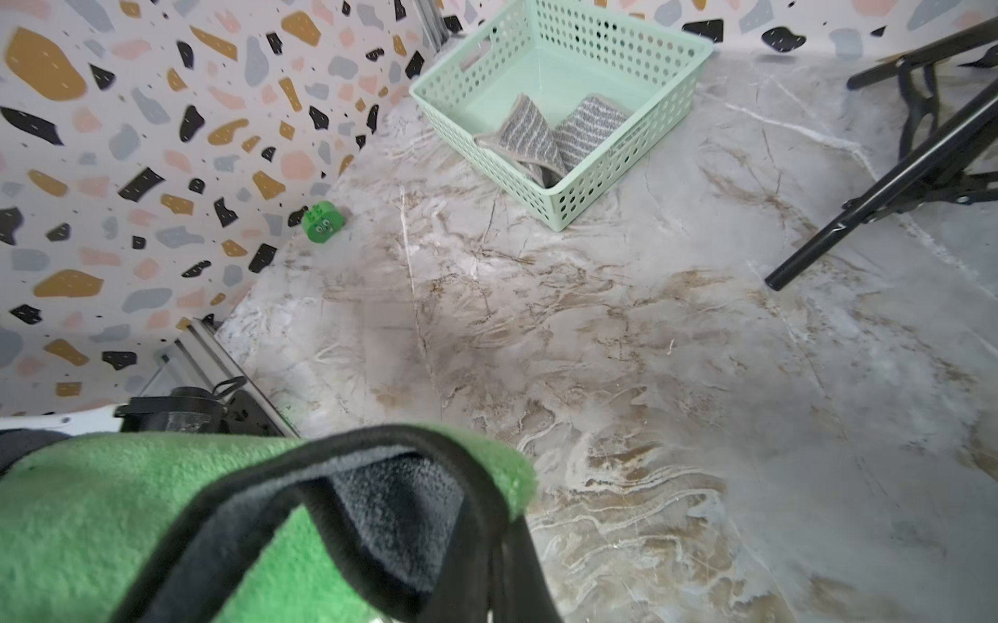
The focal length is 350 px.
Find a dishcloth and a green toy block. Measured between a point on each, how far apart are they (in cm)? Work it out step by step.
Dishcloth: pixel (108, 512), depth ≈ 13.0 cm
Green toy block: pixel (323, 222), depth ≈ 56.3 cm
Gap across the image ≈ 23.8 cm
Depth gap = 56.3 - 13.0 = 43.3 cm
Distance = √(gap across the image² + depth gap²) = √(23.8² + 43.3²) = 49.4 cm
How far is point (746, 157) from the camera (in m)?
0.408
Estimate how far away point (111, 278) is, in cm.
51.4
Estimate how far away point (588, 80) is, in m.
0.537
